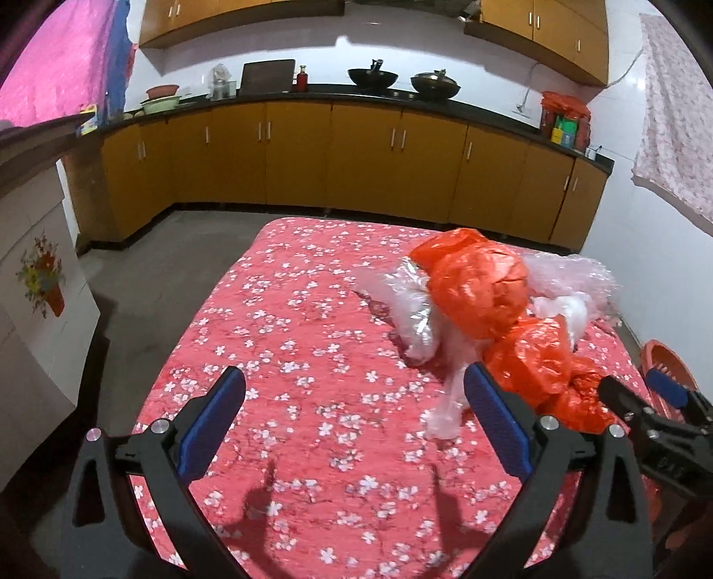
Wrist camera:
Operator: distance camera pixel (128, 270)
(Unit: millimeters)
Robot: 1069 mm, roughly.
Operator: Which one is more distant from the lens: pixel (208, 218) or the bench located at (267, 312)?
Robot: Pixel (208, 218) is more distant.
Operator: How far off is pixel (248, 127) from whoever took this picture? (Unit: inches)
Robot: It's about 49.1 in away.
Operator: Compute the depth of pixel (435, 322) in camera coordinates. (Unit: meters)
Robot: It's about 0.217 m away.
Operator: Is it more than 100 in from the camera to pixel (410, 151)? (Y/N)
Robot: N
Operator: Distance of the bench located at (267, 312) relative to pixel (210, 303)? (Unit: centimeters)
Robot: I'd say 6.7 cm.
